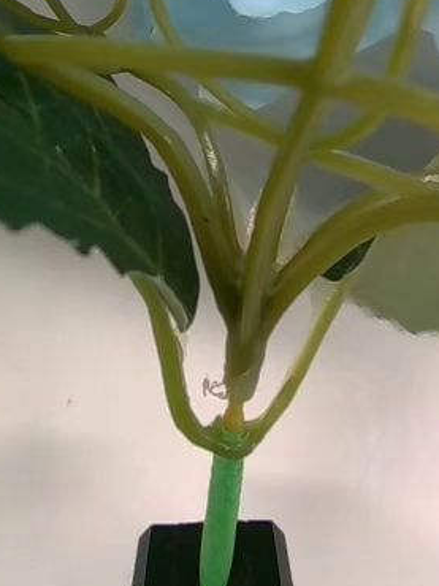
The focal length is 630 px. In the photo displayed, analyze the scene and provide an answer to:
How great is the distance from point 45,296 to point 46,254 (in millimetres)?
10

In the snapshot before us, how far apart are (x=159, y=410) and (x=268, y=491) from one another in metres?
0.034

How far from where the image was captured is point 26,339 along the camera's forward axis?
14.1cm

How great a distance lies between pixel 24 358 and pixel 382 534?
0.319 feet

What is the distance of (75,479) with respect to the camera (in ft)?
0.510

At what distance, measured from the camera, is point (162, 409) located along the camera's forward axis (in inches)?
5.79

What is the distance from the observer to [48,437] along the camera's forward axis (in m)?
0.151

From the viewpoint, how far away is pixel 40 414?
0.487 ft

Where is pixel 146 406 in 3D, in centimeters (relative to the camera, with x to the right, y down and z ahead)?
(-1.7, 2.6, 14.7)

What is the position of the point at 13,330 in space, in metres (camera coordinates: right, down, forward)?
(-0.046, 0.008, 0.140)

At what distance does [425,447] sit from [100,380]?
7.7cm

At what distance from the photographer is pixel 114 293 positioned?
137 millimetres

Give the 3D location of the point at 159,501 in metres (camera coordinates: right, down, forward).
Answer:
(-0.015, 0.051, 0.157)

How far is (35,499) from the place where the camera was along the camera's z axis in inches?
6.21

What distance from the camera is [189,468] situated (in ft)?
0.504

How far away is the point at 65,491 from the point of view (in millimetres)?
157

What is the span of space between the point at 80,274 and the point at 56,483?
0.055 metres
